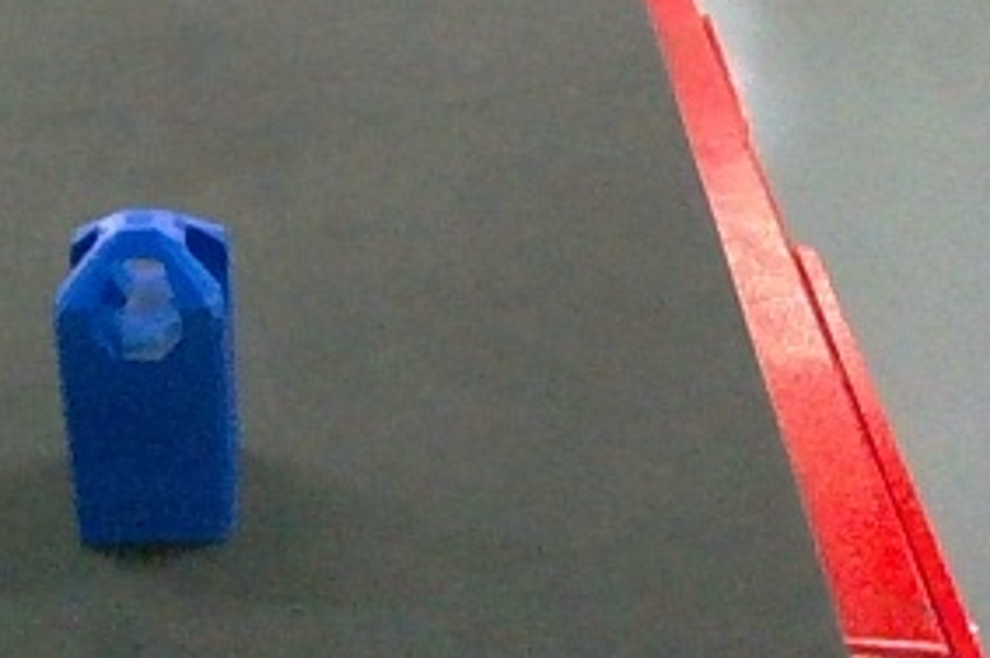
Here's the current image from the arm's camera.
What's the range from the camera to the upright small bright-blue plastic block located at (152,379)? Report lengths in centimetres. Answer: Approximately 37.2 centimetres.
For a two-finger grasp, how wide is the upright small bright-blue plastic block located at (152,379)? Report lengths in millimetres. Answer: I'd say 46 millimetres.
